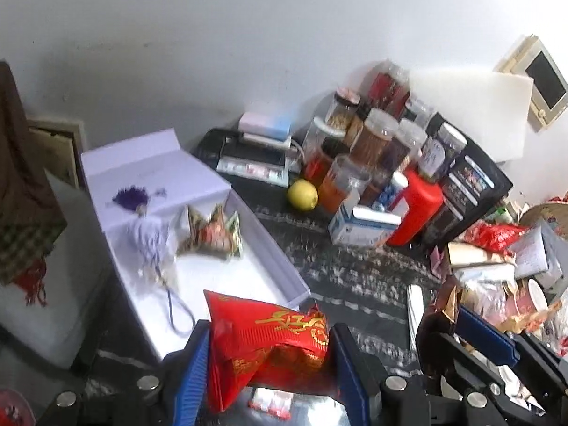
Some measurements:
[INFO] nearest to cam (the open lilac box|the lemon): The open lilac box.
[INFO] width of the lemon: 2.5 inches.
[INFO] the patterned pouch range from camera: 15.7 inches.
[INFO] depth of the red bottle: 19.1 inches.
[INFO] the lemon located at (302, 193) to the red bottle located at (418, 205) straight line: 8.8 inches.
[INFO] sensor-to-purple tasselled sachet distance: 13.7 inches.
